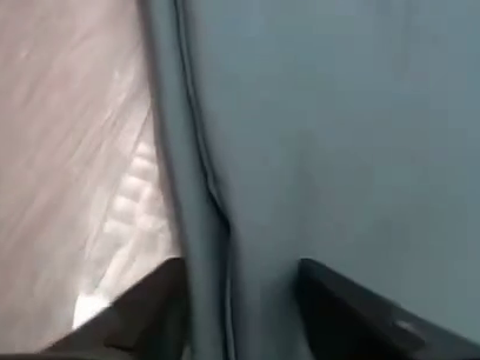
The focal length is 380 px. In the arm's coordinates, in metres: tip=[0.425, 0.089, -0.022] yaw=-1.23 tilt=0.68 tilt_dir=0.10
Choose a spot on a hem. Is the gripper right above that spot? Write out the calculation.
Hem: pixel (219, 287)
Where the gripper would land: (242, 278)
Offset right in the image ≈ -0.008 m
Offset up in the image ≈ -0.004 m
Image right, in the arm's axes = (cos(yaw), sin(yaw)) = (cos(-1.23), sin(-1.23)) = (0.334, -0.942)
Image up, in the arm's axes = (-sin(yaw), cos(yaw)) = (0.942, 0.334)
Move = offset right * image right + offset up * image up = -0.008 * (0.334, -0.942) + (-0.004) * (0.942, 0.334) = (-0.006, 0.006) m
Target = tip + move = (0.425, 0.089) + (-0.006, 0.006) = (0.419, 0.095) m
Distance to move = sqrt((-0.006)^2 + 0.006^2) = 0.008 m
Lined up (within 0.02 m)? 0.008 < 0.02, so yes
